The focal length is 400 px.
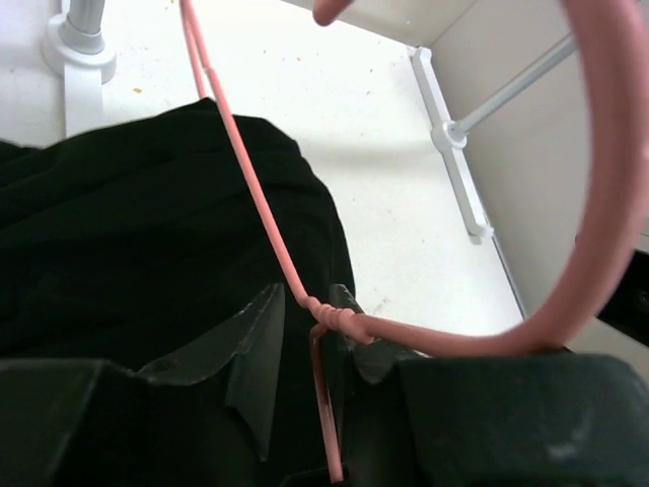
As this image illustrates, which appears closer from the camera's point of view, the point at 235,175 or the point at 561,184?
the point at 235,175

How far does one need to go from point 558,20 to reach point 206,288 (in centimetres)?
69.1

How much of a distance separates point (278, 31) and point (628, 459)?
619 millimetres

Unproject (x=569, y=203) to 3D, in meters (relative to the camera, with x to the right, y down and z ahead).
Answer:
(0.386, -0.073, 0.625)

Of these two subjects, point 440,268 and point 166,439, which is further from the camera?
point 440,268

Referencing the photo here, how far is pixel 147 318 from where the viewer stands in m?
0.204

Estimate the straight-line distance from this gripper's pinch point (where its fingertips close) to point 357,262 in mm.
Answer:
334

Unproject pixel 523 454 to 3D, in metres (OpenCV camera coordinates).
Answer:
(0.015, 0.015, 0.029)

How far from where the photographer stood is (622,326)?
158 mm

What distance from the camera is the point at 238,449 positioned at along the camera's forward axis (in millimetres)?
75

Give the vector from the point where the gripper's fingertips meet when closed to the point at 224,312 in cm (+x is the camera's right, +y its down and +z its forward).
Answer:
(-4.9, 1.8, 6.4)

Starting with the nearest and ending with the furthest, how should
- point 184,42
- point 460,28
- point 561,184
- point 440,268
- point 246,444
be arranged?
point 246,444, point 184,42, point 440,268, point 561,184, point 460,28

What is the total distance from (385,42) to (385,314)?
1.650ft

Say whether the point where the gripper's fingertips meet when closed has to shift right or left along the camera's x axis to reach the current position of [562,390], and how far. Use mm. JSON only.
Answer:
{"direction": "right", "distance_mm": 25}

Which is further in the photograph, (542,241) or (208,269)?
(542,241)

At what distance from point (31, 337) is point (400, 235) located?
43.1 cm

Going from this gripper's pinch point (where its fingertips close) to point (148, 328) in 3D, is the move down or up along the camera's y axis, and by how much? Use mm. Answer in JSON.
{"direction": "down", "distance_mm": 24}

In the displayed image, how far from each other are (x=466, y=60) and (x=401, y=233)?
418 millimetres

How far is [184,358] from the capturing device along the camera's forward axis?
7.7 centimetres

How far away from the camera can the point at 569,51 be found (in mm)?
507

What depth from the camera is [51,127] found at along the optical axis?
0.340 m

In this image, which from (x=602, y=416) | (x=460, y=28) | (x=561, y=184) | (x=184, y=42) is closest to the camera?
(x=602, y=416)

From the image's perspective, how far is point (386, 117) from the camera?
2.043 ft

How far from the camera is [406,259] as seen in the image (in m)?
0.531

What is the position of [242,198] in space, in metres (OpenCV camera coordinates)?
(-0.049, -0.029, 0.230)

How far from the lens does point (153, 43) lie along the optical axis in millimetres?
430

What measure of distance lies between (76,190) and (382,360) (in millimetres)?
199
